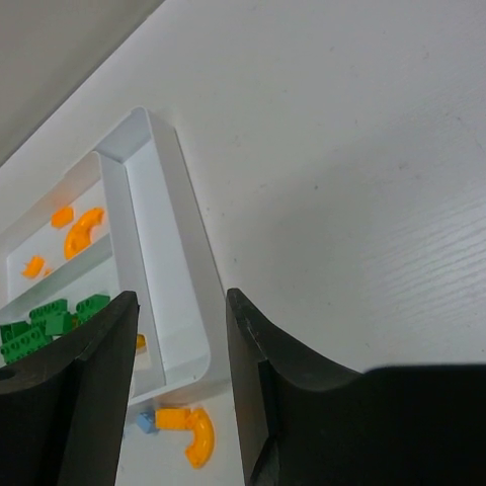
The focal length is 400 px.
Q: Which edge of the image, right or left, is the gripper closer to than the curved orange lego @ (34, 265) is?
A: Right.
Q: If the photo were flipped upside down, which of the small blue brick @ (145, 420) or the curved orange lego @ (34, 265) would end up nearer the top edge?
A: The small blue brick.
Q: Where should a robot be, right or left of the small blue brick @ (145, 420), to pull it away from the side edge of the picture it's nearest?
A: Right.
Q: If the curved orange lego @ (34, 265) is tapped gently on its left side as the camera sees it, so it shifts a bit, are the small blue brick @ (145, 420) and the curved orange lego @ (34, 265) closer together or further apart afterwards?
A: Closer together.
